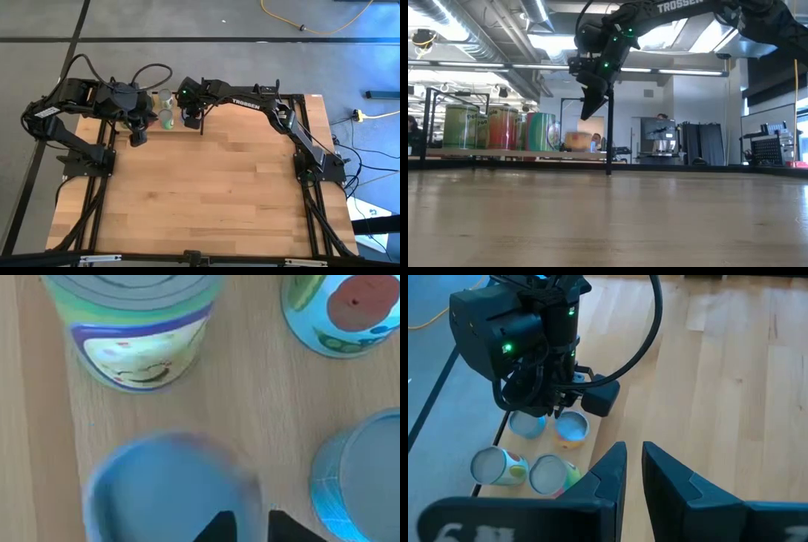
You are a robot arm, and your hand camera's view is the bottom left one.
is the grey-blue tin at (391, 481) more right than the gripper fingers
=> yes
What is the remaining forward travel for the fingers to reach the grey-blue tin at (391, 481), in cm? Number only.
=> 6.0
